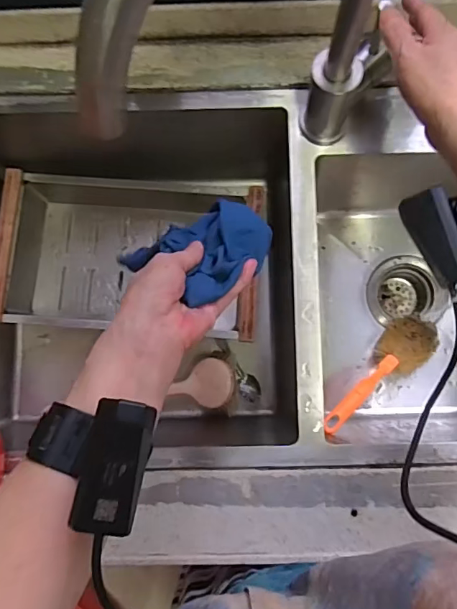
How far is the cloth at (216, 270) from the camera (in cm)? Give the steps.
Opposite edges: (129, 270), (245, 204)
Real size across the view ~ 11.3 cm
Size in pixels = sqrt((245 - 129)**2 + (270 - 204)**2) = 133 px
Focal length ~ 490 px
Distance from the camera = focal length * real size / size in pixels = 490 * 11.3 / 133 = 41.6 cm
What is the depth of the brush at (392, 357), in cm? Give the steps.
Opposite edges: (324, 421), (436, 329)
Real size across the view ~ 18.3 cm
Size in pixels = sqrt((436 - 324)**2 + (421 - 329)**2) = 145 px
Distance from the camera = focal length * real size / size in pixels = 490 * 18.3 / 145 = 61.8 cm
